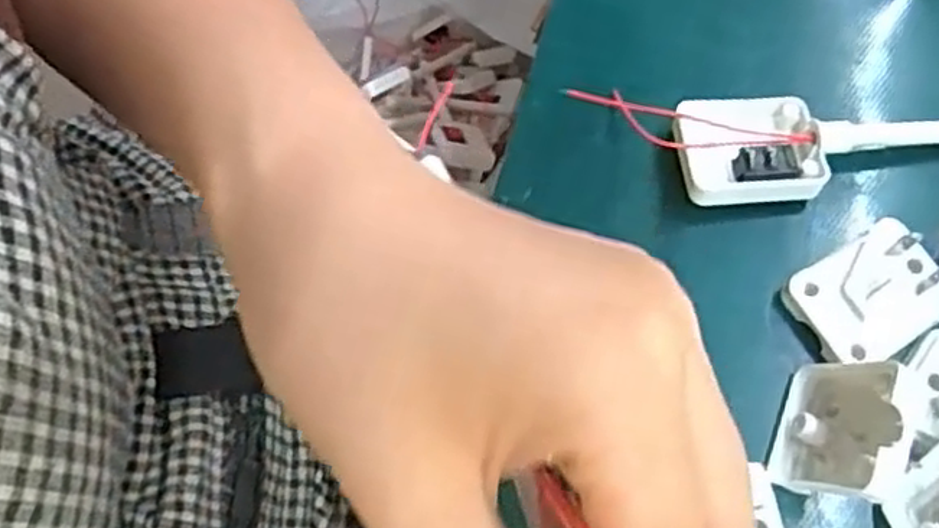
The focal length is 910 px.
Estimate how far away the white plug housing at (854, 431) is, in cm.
26.8
